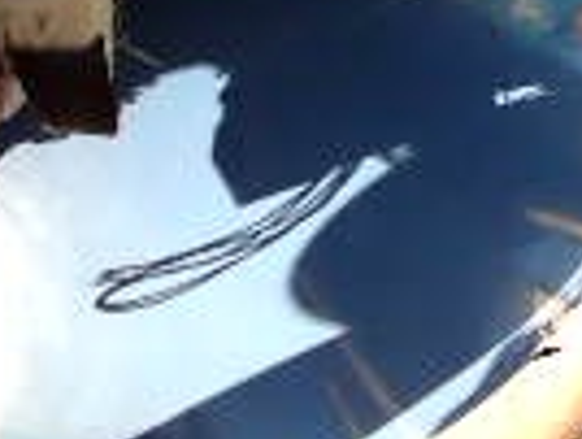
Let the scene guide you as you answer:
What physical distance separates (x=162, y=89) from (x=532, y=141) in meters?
0.202

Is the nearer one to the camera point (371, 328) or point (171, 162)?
point (171, 162)

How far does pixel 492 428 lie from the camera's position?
4.894 ft

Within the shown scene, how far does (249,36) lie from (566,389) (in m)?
2.839

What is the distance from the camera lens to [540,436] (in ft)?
5.754

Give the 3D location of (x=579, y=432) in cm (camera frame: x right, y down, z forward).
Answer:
(275.3, 229.4, 208.6)

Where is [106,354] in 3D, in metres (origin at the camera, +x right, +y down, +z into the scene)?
(-0.085, 0.058, 0.136)

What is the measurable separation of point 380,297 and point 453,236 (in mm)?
54

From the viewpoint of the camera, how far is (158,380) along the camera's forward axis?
14.4 cm

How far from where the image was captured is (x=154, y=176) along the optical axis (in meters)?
0.123

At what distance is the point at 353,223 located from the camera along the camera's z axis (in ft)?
0.484

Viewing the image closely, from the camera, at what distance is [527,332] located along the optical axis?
0.213m

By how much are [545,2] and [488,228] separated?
156 millimetres

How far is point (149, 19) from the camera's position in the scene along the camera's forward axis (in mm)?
107

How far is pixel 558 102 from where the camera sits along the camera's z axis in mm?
161

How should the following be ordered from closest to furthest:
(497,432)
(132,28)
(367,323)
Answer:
(132,28) → (367,323) → (497,432)

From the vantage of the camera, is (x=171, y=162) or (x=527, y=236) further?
(x=527, y=236)

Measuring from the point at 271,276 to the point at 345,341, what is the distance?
5.6cm

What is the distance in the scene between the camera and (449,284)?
173 mm

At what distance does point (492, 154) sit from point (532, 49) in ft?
0.245

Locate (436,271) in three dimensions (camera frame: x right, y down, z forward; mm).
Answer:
(79, 30, 168)

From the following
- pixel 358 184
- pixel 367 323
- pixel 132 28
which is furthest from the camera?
pixel 367 323

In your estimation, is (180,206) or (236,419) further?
(236,419)
